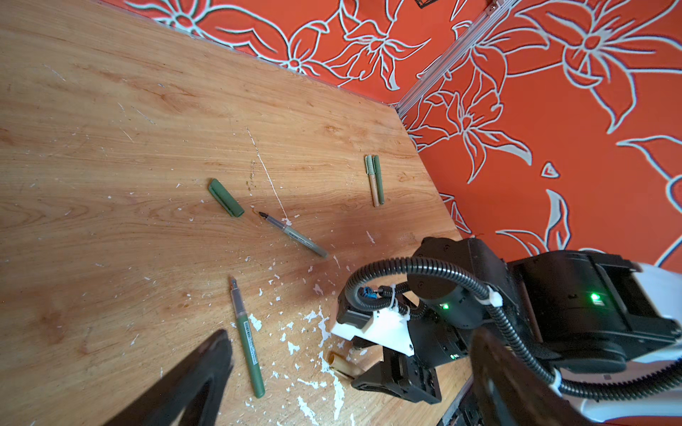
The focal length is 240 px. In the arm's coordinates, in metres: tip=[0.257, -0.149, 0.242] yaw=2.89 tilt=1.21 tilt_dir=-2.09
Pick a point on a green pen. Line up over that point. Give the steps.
Green pen: pixel (240, 311)
Where the gripper would land: (216, 378)
Offset right in the image ~ 0.005 m
Offset up in the image ~ 0.059 m
Image right, in the arm's axes = (cos(yaw), sin(yaw)) = (cos(2.89), sin(2.89)) = (-0.969, 0.249)
Image up, in the arm's axes = (-sin(yaw), cos(yaw)) = (-0.249, -0.969)
Move = offset right * image right + offset up * image up = 0.005 * (-0.969, 0.249) + 0.059 * (-0.249, -0.969) = (-0.020, -0.056) m
Target = tip + move = (0.257, -0.149) + (-0.020, -0.056) = (0.237, -0.205) m
Distance to move = sqrt((-0.020)**2 + (-0.056)**2) = 0.059 m
Lined up before moving (within 0.02 m)? 0.059 >= 0.02, so no
